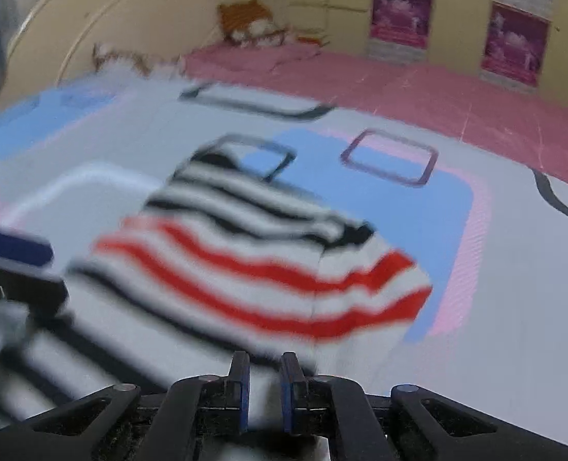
depth of point (537,15)
Answer:
165.2 centimeters
Check whether the distance from the camera to point (467,344) exceeds 50 centimeters. True or false?
Answer:
false
Quick one: depth of point (297,162)?
Answer:
43.0 centimeters
